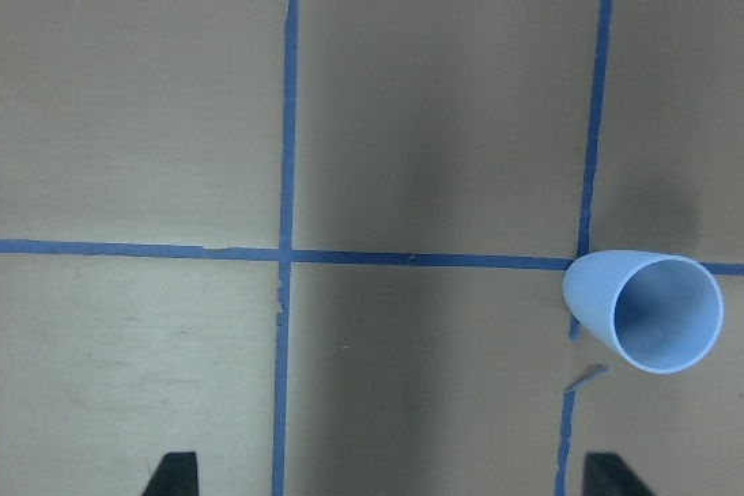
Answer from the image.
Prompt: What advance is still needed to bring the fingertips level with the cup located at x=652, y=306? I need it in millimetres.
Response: approx. 320 millimetres

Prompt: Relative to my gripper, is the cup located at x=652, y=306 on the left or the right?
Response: right

